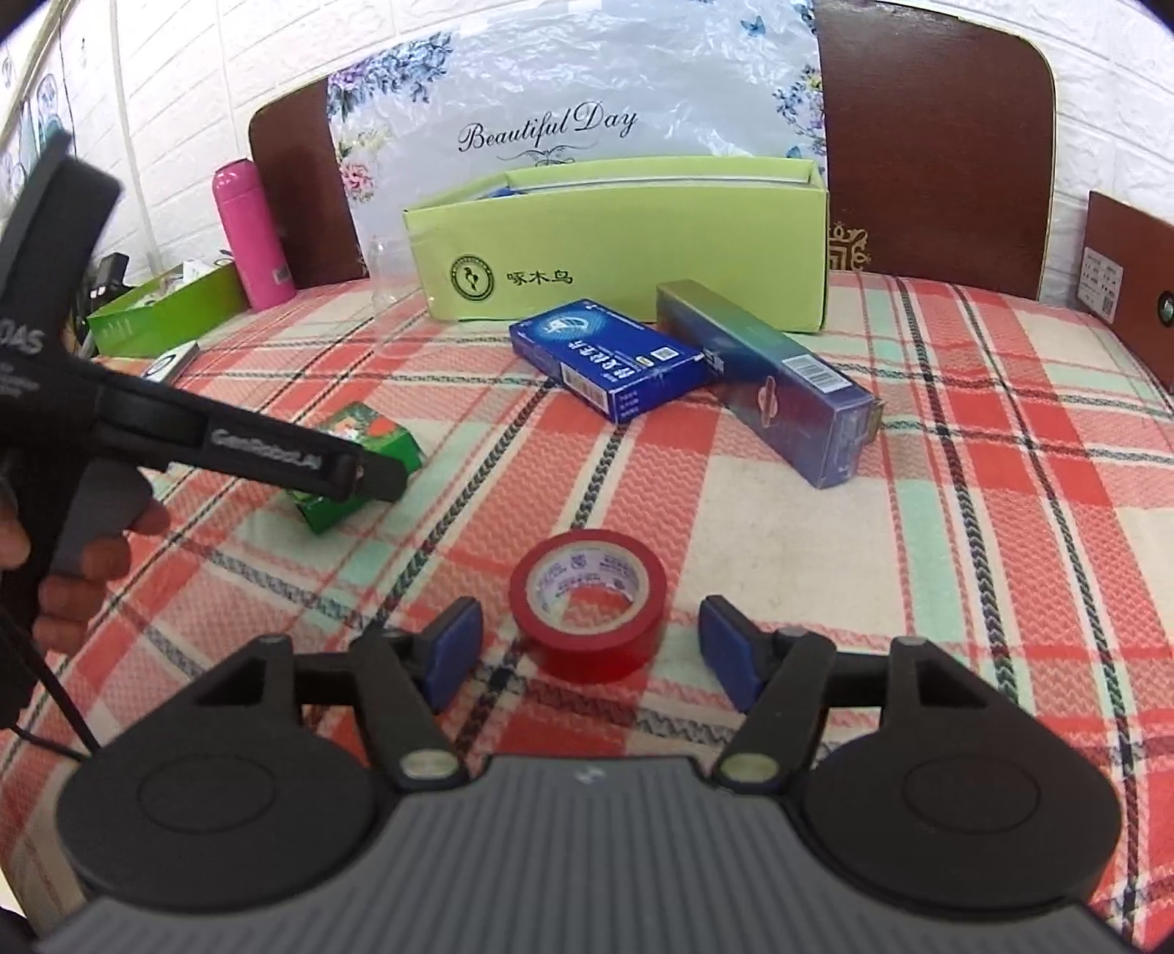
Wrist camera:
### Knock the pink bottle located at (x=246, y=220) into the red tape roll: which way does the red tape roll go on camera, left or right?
Right.

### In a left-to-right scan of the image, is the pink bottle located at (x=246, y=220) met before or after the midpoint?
Before.

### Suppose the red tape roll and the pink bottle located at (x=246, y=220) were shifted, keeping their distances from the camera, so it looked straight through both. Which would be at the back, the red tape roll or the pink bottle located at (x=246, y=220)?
The pink bottle.

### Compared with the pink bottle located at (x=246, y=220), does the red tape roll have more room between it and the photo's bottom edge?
No.

